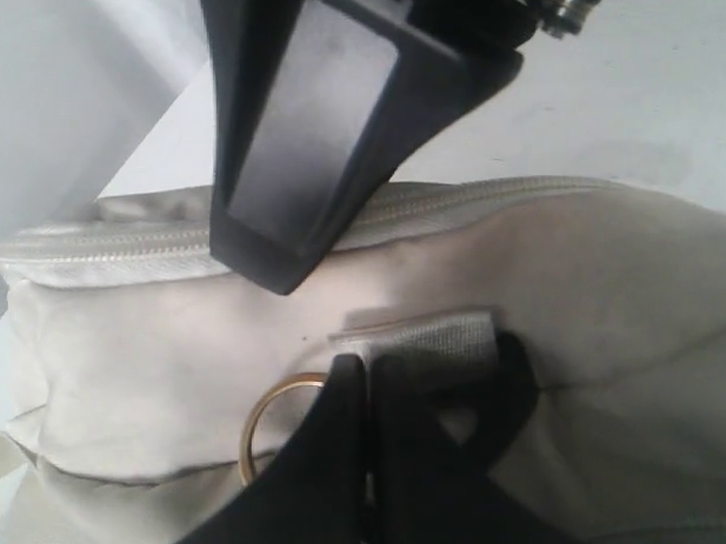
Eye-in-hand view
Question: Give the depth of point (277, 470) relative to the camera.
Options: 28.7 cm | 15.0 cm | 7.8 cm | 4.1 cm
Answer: 7.8 cm

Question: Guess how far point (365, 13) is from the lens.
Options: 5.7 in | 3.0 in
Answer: 3.0 in

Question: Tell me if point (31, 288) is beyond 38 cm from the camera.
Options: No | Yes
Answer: No

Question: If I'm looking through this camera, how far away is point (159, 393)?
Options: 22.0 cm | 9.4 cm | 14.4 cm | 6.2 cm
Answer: 14.4 cm

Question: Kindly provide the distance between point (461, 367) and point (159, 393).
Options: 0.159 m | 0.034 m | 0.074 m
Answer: 0.074 m

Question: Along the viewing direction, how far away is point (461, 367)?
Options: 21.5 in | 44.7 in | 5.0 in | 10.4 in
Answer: 5.0 in

